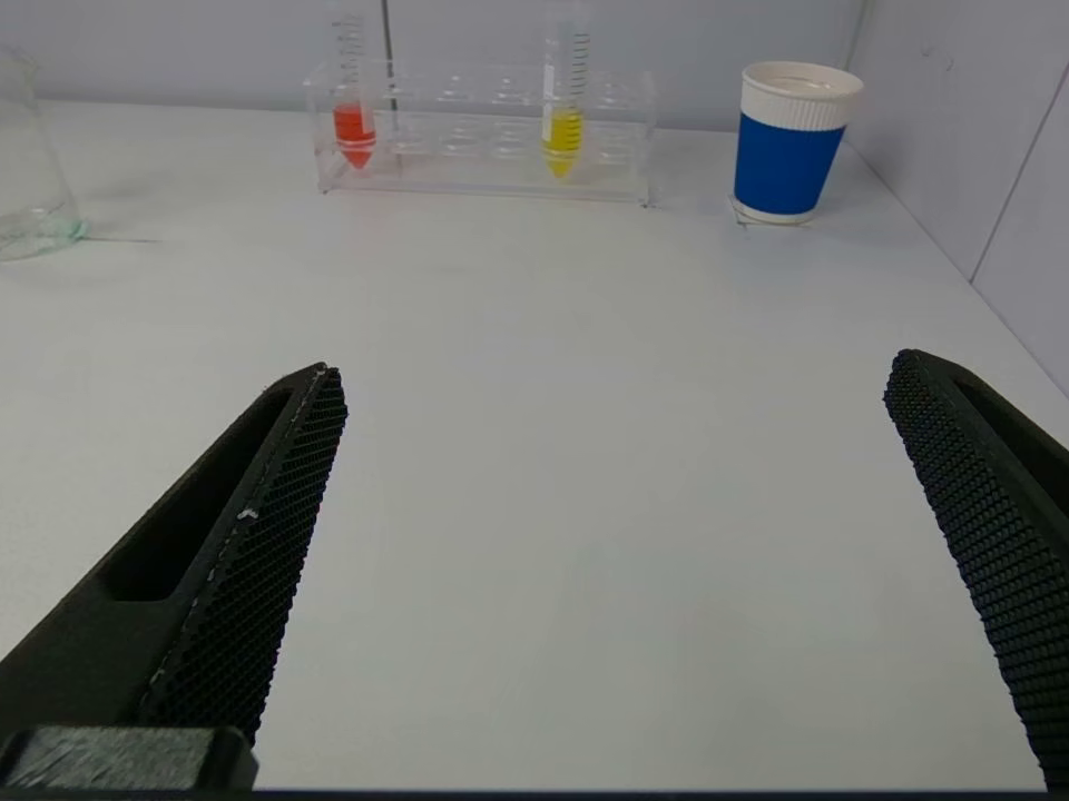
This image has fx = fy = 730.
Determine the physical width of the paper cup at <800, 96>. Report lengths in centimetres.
~6.2 cm

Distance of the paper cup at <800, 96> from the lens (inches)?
~17.4 in

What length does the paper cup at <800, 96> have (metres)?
~0.110 m

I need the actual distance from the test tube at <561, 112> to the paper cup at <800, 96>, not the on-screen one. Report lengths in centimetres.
~15.3 cm

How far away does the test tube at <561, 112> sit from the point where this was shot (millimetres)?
~486 mm

